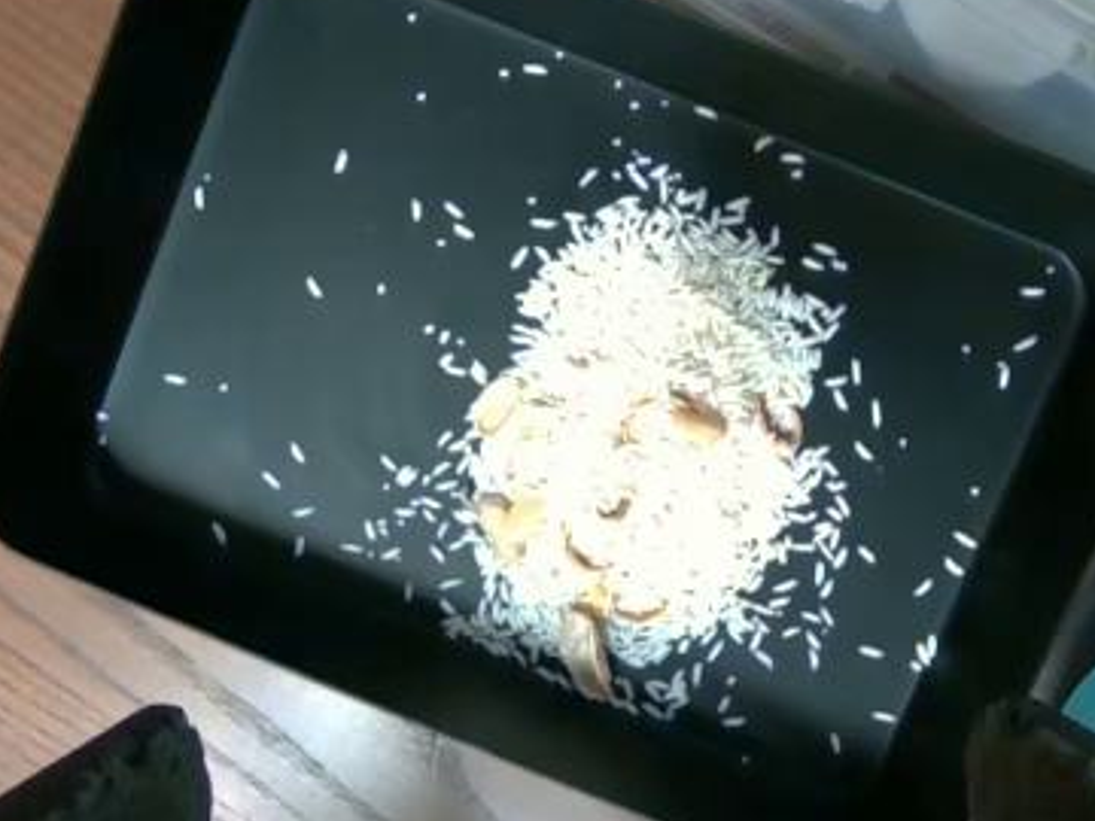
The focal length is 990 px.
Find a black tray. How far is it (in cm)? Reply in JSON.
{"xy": [123, 454], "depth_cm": 28.9}
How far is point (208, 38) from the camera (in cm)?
27.1
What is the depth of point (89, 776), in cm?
7.6
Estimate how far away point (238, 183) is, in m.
0.28
